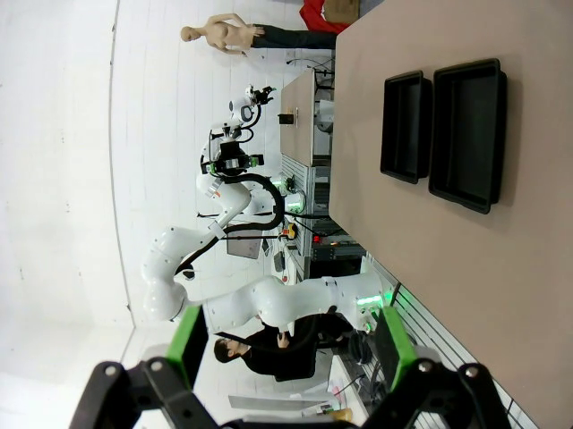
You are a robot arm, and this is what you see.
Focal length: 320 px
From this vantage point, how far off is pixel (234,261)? As far as I can tell, pixel (234,261) is 3.52 m from the camera.
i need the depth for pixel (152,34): The z-distance from the camera to pixel (152,34) is 2.89 m.
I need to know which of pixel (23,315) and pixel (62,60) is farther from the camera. In terms of distance to the camera, between pixel (23,315) and pixel (62,60) the larger belongs to pixel (23,315).
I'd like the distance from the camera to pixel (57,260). In this image, the depth of pixel (57,260) is roughly 3.26 m.
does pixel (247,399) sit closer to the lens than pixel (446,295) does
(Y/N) N
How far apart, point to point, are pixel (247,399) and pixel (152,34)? A straight line from pixel (247,399) to pixel (152,34) would be 3.57 m long.
